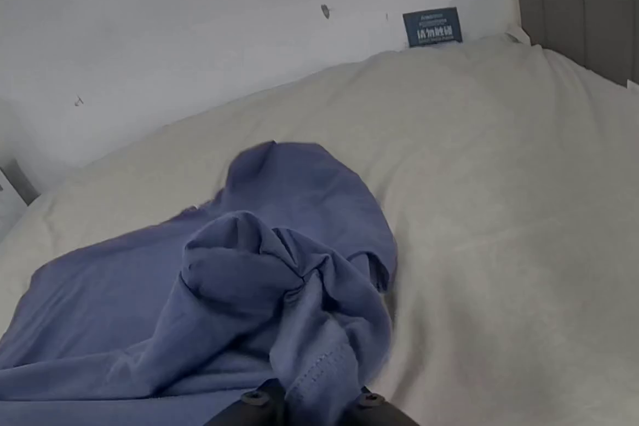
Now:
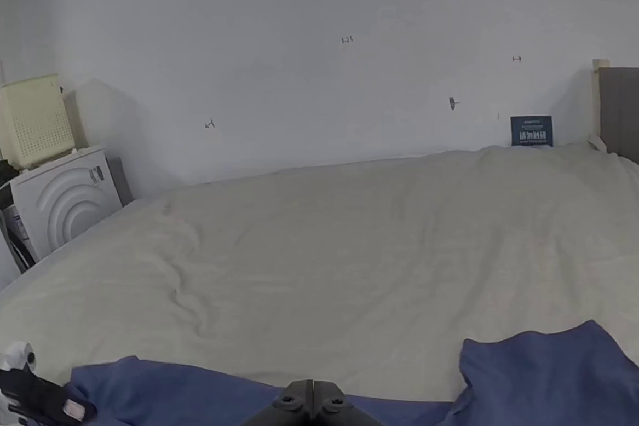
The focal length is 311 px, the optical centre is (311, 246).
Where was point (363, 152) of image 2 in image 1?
[235, 88]
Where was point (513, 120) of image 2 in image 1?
[407, 18]
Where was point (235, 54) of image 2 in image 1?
[82, 22]
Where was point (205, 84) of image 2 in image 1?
[63, 62]
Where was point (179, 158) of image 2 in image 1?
[63, 143]
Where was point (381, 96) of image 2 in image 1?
[241, 21]
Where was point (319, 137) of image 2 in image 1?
[185, 83]
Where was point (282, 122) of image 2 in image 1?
[145, 79]
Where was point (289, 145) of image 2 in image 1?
[158, 101]
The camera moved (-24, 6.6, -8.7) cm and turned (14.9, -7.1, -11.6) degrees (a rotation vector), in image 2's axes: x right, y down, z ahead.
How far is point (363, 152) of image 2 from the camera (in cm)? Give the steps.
Match in image 1: (235, 88)
Lens distortion: too large to triangulate
Depth by eye: about 113.2 cm
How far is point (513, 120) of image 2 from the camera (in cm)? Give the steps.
Match in image 1: (407, 18)
Lens distortion: too large to triangulate
Depth by eye: about 91.8 cm
